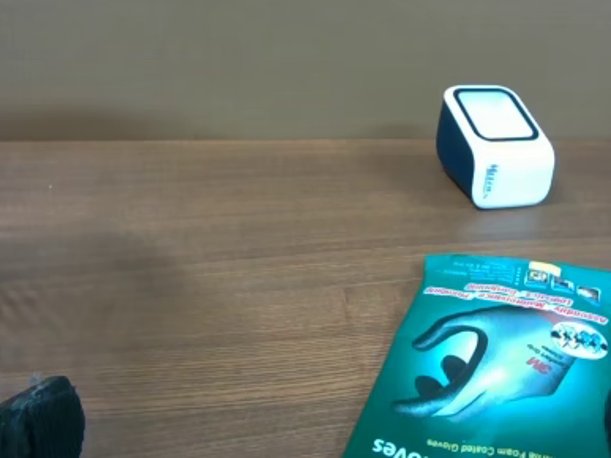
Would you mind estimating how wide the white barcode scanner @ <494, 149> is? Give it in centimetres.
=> 11.6 centimetres
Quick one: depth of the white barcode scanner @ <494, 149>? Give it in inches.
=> 19.1 inches
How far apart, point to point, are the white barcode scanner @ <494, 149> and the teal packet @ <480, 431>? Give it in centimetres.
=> 29.2 centimetres
